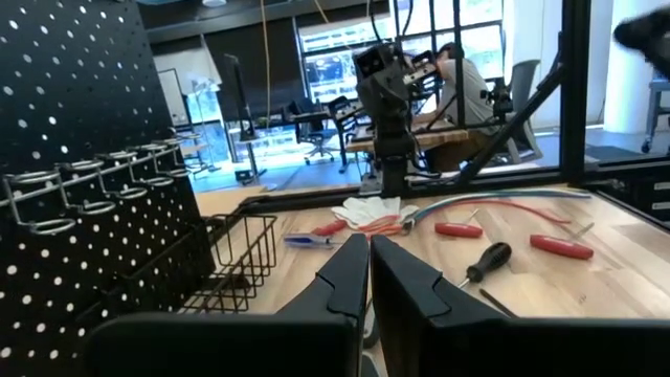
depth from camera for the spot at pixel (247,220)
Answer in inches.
28.4

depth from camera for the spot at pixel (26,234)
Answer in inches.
10.0

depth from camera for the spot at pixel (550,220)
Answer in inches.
20.6

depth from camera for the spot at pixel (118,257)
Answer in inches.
13.2

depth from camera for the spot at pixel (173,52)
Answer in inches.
155.9

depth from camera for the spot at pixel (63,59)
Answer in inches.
11.5

